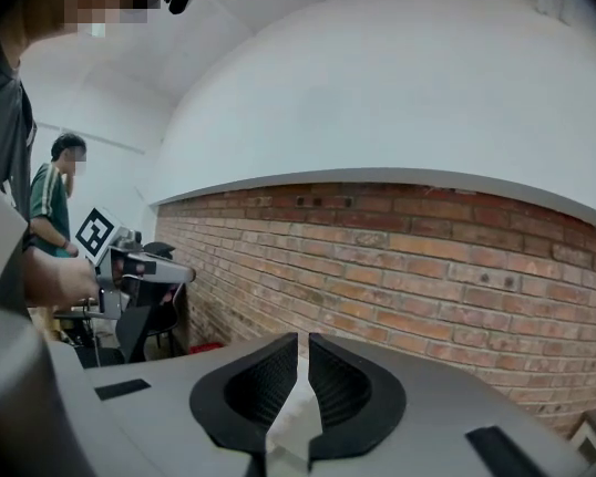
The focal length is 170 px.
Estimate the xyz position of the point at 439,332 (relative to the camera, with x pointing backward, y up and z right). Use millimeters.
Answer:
(-346, -267, 405)

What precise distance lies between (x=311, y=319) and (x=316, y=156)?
554mm

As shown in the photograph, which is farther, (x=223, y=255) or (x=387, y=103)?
(x=223, y=255)

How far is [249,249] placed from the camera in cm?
79.3

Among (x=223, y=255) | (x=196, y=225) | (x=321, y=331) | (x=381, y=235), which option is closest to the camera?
(x=381, y=235)

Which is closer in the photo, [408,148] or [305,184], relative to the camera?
[408,148]

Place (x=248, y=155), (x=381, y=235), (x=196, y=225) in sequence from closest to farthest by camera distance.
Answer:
1. (x=381, y=235)
2. (x=248, y=155)
3. (x=196, y=225)

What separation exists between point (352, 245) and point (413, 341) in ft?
1.18

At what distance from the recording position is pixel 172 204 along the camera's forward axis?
1573 millimetres

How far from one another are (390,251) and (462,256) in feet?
0.69

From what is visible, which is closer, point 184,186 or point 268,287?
point 268,287

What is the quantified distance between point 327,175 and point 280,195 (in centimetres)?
28.1

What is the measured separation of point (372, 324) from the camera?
1.501 ft

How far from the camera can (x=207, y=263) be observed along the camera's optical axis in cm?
100.1

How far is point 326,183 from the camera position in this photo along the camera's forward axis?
60.7 cm

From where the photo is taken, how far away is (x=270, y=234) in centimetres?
72.9

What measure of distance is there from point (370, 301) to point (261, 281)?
464mm

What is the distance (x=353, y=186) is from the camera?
21.51 inches

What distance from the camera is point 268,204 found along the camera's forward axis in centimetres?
75.7

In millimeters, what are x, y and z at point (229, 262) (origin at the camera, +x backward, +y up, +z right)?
(-869, -129, -370)

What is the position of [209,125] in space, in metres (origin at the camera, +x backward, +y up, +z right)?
(-0.946, 0.760, -0.591)

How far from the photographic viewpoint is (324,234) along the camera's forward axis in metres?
0.59

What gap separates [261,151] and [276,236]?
350 mm
